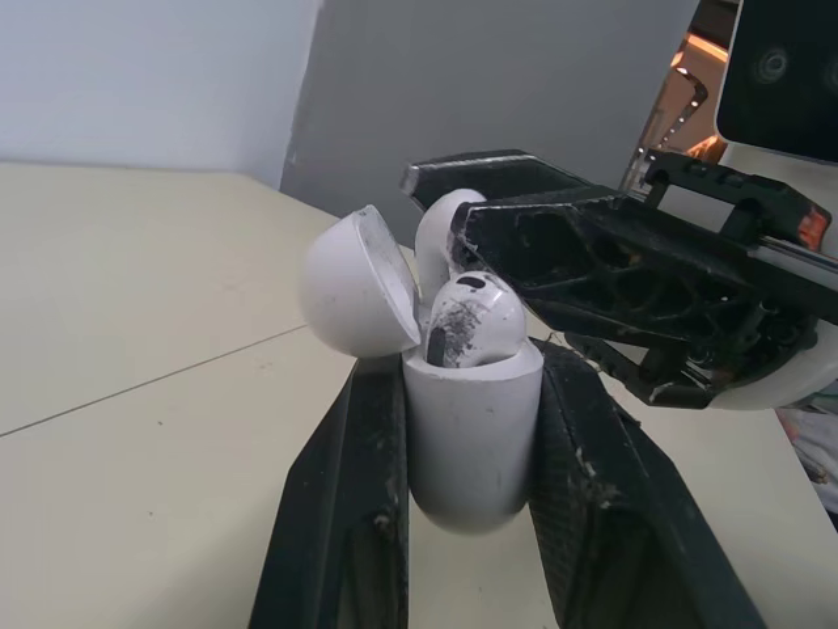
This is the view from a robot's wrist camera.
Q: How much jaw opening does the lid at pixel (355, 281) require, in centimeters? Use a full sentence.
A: A gripper closing on the lid at pixel (355, 281) needs an opening of about 1.8 cm.
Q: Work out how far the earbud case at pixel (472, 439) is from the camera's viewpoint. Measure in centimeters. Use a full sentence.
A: Measured from the camera, the earbud case at pixel (472, 439) is 6.9 cm away.
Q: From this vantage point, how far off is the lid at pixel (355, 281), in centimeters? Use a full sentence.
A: The camera sees the lid at pixel (355, 281) at a depth of 7.1 cm.
